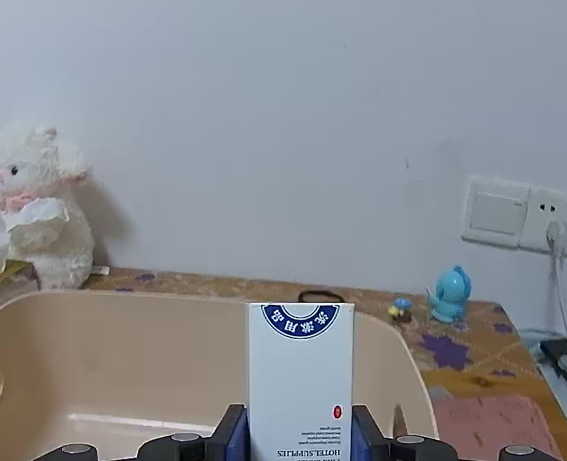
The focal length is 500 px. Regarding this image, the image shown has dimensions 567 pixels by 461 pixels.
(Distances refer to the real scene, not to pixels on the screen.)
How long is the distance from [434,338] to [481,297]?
16.4cm

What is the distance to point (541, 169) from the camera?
62.0cm

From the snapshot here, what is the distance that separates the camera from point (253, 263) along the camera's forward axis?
70.0 centimetres

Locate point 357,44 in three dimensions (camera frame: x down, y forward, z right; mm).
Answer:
(-238, 597, 91)

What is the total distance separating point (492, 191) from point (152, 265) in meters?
0.493

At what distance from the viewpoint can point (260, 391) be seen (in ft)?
0.408

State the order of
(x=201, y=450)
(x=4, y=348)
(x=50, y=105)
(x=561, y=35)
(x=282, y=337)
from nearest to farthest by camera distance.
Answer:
(x=201, y=450) → (x=282, y=337) → (x=4, y=348) → (x=561, y=35) → (x=50, y=105)

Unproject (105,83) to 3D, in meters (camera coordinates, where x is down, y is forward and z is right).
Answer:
(-0.208, 0.636, -0.244)

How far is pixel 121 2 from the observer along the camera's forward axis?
60.1 cm

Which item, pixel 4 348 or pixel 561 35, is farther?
pixel 561 35

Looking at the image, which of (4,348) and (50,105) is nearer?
(4,348)

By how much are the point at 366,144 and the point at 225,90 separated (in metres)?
0.195

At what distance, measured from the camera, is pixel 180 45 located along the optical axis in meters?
0.615

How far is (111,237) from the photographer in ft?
2.318

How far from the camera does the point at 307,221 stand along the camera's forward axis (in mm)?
675

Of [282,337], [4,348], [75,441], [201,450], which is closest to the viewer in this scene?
[201,450]

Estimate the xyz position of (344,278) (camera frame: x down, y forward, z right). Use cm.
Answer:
(6.7, 69.5, 8.6)

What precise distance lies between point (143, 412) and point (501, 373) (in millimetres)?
379

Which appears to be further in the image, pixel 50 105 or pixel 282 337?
pixel 50 105

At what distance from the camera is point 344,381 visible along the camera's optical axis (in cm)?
12.6

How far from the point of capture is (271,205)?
26.45 inches

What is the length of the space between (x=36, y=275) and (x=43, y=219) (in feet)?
0.228

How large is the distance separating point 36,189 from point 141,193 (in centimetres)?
15.4
